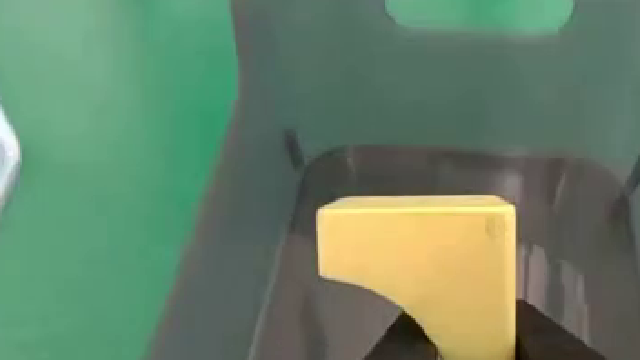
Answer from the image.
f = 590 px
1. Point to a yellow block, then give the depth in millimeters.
<435, 286>, 84mm
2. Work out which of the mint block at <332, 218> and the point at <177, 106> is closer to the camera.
I don't see any mint block in this image.
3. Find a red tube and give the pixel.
I don't see any red tube in this image.
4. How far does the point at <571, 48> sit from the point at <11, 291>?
197mm
